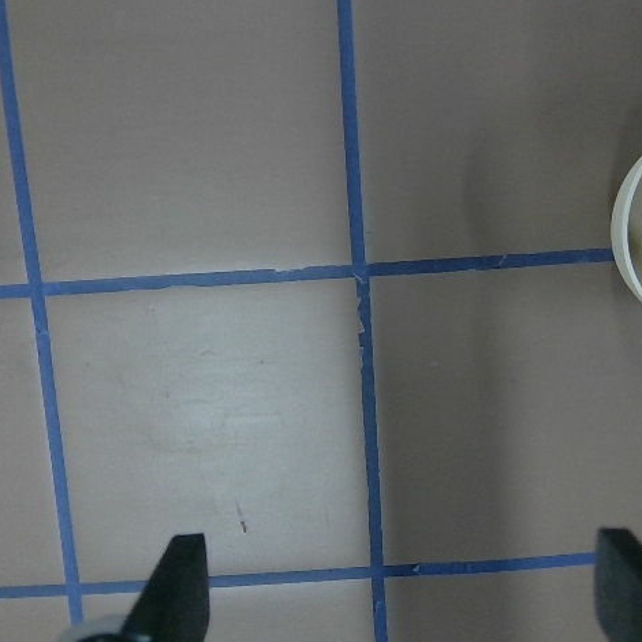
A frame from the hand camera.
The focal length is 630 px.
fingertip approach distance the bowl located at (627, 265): 10 in
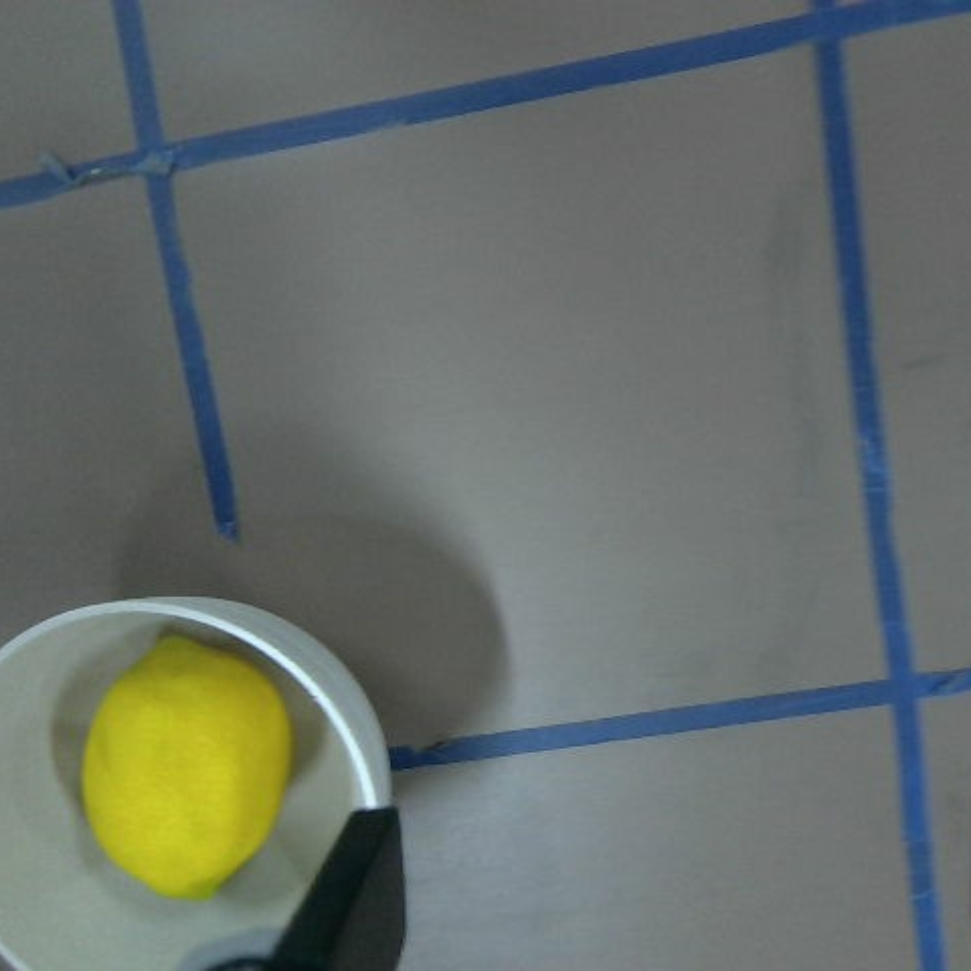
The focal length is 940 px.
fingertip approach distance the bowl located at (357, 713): 6 in
